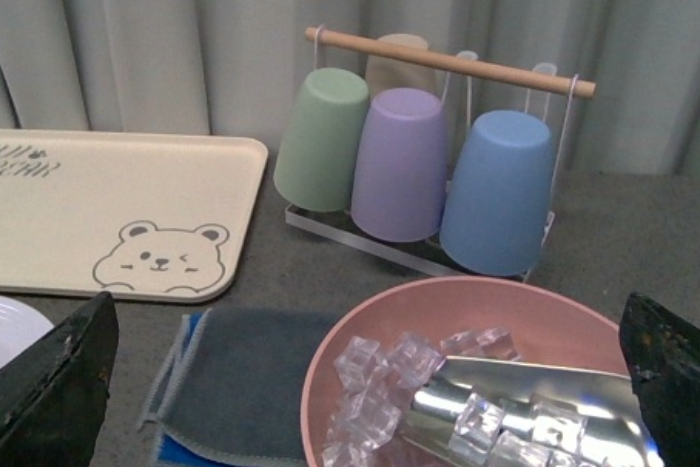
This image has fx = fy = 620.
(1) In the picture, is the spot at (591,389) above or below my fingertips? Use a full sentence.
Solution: In the picture, the spot at (591,389) is below the fingertips.
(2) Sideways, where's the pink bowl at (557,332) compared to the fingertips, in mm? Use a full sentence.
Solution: The TCP must translate sideways to align with the pink bowl at (557,332), by 145 millimeters to the right.
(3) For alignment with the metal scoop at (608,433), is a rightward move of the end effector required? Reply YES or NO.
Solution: YES.
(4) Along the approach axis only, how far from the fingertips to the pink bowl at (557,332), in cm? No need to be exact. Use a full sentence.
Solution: The axial distance from the jaws to the pink bowl at (557,332) is 20 centimeters.
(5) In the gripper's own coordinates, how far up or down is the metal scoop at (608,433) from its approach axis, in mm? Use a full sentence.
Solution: For the arm to point straight at the metal scoop at (608,433), its up/down shift in the gripper's own frame is 186 millimeters down.
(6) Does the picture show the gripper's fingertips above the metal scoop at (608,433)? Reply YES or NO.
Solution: YES.
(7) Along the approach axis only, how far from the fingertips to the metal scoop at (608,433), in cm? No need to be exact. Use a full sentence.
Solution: Along the tool axis, the metal scoop at (608,433) sits beyond the tool tip by 11 centimeters.
